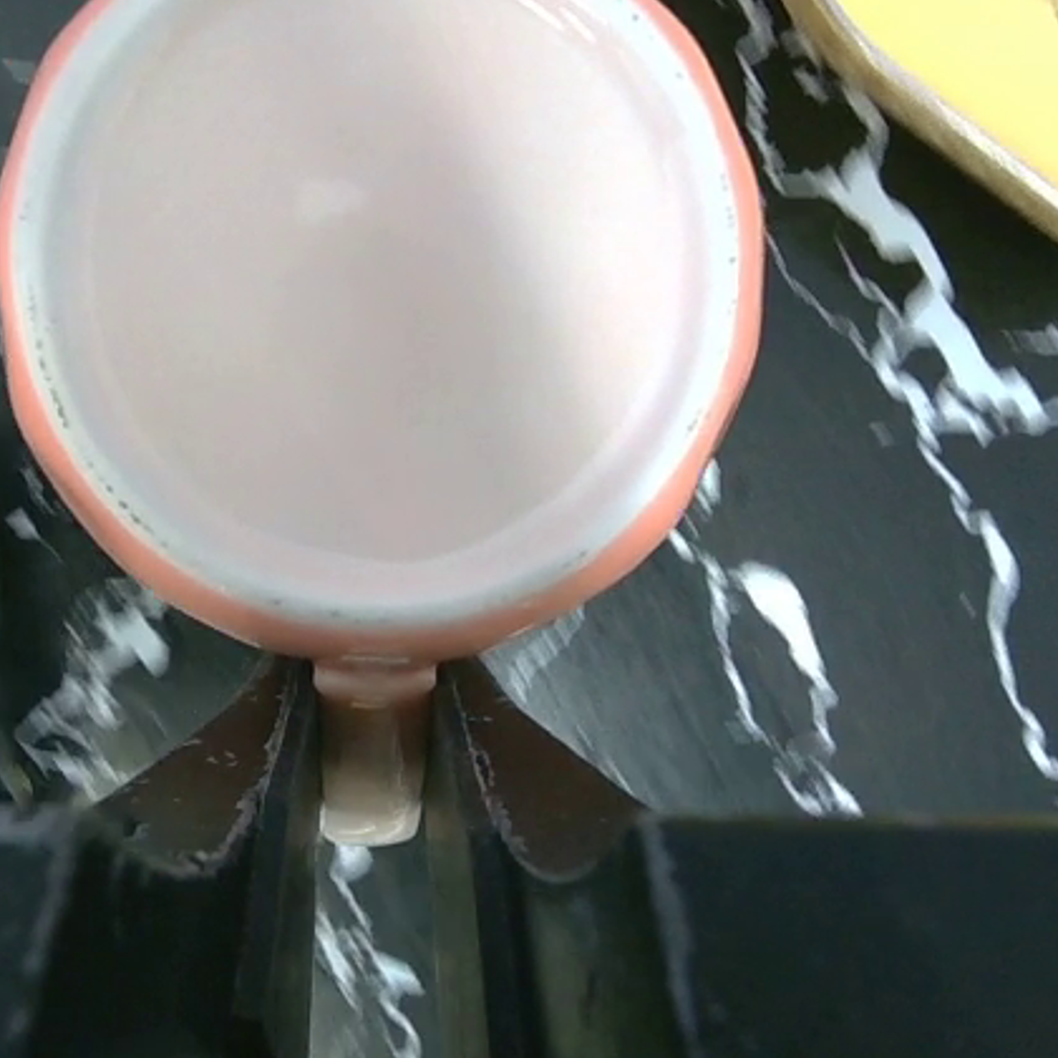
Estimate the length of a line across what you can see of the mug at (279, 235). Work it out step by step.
Physical span ~ 7.4 cm
Opposite edges: (55, 43), (648, 551)
Apparent span = sqrt((648 - 55)**2 + (551 - 43)**2) = 781 px
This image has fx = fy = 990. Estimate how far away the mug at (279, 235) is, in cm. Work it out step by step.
Depth = focal length * physical span / apparent span = 990 * 7.4 / 781 = 9.4 cm
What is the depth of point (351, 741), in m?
0.115
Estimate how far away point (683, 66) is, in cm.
9.3
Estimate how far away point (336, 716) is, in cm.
11.2
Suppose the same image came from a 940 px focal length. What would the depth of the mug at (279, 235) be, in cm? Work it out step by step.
Depth = focal length * physical span / apparent span = 940 * 7.4 / 781 = 8.9 cm
